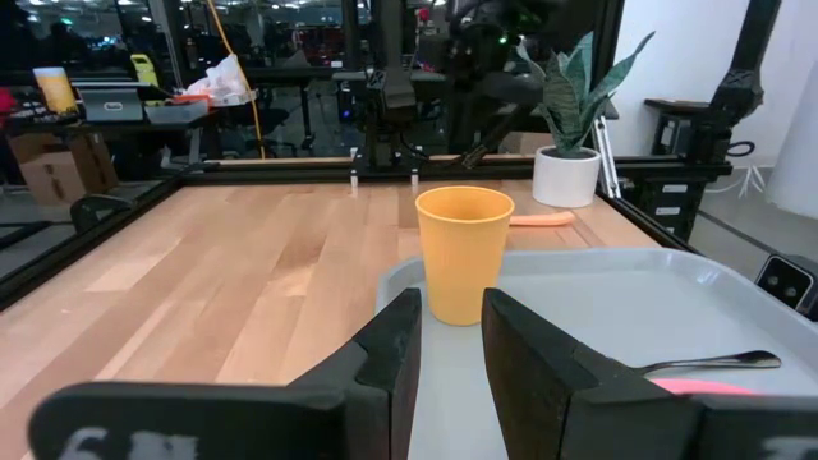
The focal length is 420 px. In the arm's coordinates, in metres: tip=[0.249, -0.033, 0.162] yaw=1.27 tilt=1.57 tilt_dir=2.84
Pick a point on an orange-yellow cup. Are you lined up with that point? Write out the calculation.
Orange-yellow cup: at (473, 208)
Spot straight below the gripper: below the picture
Error right in the picture ~ 0.047 m
Error up in the picture ~ 0.278 m
Picture right, in the arm's axes = (cos(yaw), sin(yaw)) = (cos(1.27), sin(1.27)) = (0.296, 0.955)
Picture up, in the arm's axes = (-sin(yaw), cos(yaw)) = (-0.955, 0.296)
Move = error right * picture right + error up * picture up = 0.047 * (0.296, 0.955) + 0.278 * (-0.955, 0.296) = (-0.252, 0.127) m
Target = tip + move = (0.249, -0.033) + (-0.252, 0.127) = (-0.003, 0.094) m
Distance to move = sqrt((-0.252)**2 + 0.127**2) = 0.282 m
Lined up (within 0.02 m)? 0.282 >= 0.02, so no
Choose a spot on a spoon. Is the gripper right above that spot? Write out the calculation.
Spoon: at (759, 359)
Spot straight below the gripper: below the picture
Error right in the picture ~ 0.278 m
Error up in the picture ~ 0.187 m
Picture right, in the arm's axes = (cos(yaw), sin(yaw)) = (cos(1.27), sin(1.27)) = (0.296, 0.955)
Picture up, in the arm's axes = (-sin(yaw), cos(yaw)) = (-0.955, 0.296)
Move = error right * picture right + error up * picture up = 0.278 * (0.296, 0.955) + 0.187 * (-0.955, 0.296) = (-0.096, 0.321) m
Target = tip + move = (0.249, -0.033) + (-0.096, 0.321) = (0.153, 0.288) m
Distance to move = sqrt((-0.096)**2 + 0.321**2) = 0.335 m
Lined up (within 0.02 m)? 0.335 >= 0.02, so no
